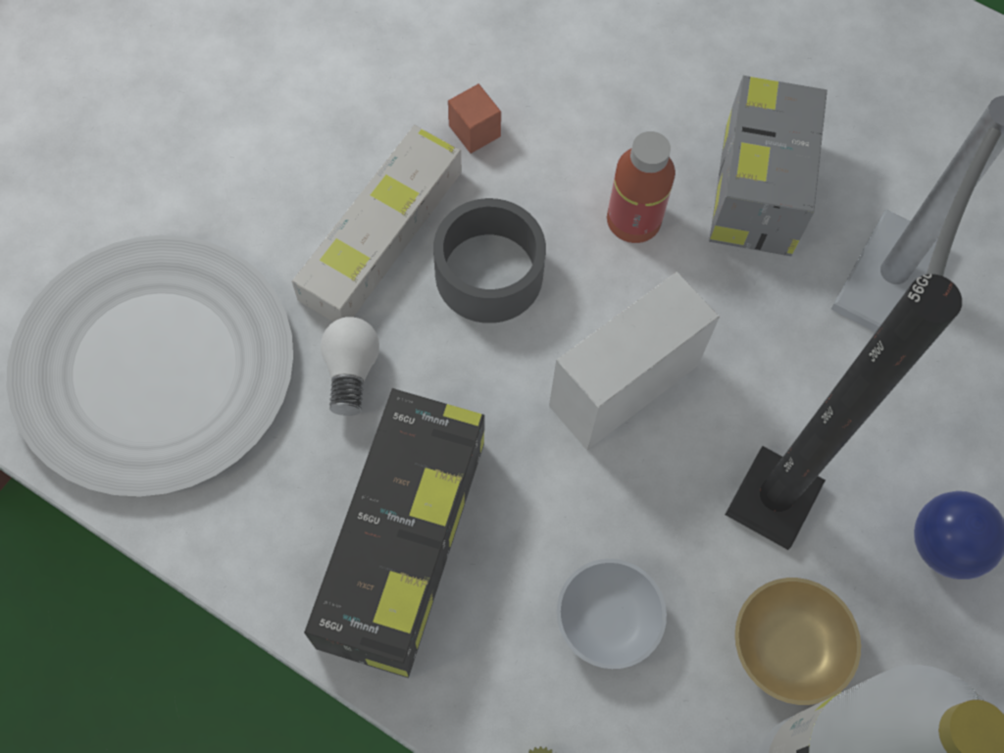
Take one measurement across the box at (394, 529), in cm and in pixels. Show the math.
Real size ≈ 8.0 cm
Opposite edges: (346, 514), (450, 548)
Apparent size = sqrt((450 - 346)^2 + (548 - 514)^2) = 109 px
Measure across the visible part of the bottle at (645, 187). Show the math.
Real size ≈ 4.7 cm
Opposite edges: (614, 179), (669, 194)
Apparent size = sqrt((669 - 614)^2 + (194 - 179)^2) = 57 px
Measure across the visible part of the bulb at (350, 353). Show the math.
Real size ≈ 7.8 cm
Opposite edges: (350, 317), (350, 415)
Apparent size = 415 - 317 = 98 px
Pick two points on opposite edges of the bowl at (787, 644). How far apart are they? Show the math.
Real size ≈ 9.1 cm
Opposite edges: (743, 667), (851, 613)
Apparent size = sqrt((851 - 743)^2 + (667 - 613)^2) = 121 px
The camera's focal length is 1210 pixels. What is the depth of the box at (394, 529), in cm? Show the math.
Distance = focal length * real size / apparent size = 1210 * 8.0 / 109 = 88.8 cm
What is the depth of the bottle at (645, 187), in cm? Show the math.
Distance = focal length * real size / apparent size = 1210 * 4.7 / 57 = 99.8 cm
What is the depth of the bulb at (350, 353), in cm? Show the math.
Distance = focal length * real size / apparent size = 1210 * 7.8 / 98 = 96.3 cm
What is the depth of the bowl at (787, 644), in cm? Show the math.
Distance = focal length * real size / apparent size = 1210 * 9.1 / 121 = 91.0 cm
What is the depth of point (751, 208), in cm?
98.3
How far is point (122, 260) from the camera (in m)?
1.012
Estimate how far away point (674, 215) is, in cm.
105.5
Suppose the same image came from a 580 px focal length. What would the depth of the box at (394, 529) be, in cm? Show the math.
Distance = focal length * real size / apparent size = 580 * 8.0 / 109 = 42.6 cm
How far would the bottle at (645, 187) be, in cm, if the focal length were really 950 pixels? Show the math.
Distance = focal length * real size / apparent size = 950 * 4.7 / 57 = 78.3 cm
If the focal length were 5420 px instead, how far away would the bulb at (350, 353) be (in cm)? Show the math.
Distance = focal length * real size / apparent size = 5420 * 7.8 / 98 = 431.4 cm
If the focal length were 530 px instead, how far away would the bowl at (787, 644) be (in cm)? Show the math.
Distance = focal length * real size / apparent size = 530 * 9.1 / 121 = 39.9 cm
